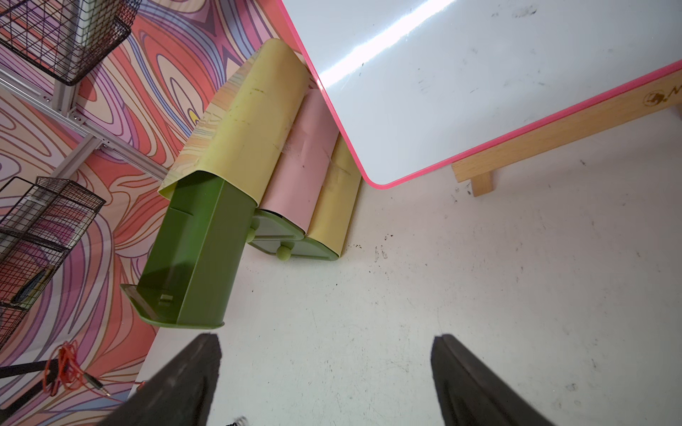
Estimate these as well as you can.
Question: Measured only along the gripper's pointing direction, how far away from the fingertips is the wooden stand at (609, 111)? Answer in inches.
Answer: 5.7 in along the approach axis.

